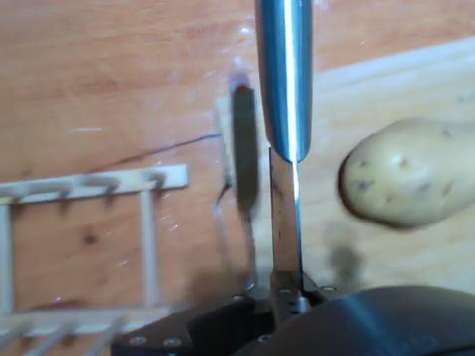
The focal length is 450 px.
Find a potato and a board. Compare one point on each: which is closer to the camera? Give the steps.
Potato: pixel (430, 166), depth ~ 33.3 cm
Board: pixel (455, 80), depth ~ 39.5 cm
Comparison: 33.3 < 39.5
Closer: potato
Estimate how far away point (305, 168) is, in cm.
39.7
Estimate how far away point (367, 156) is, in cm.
34.8
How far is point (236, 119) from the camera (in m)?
0.401
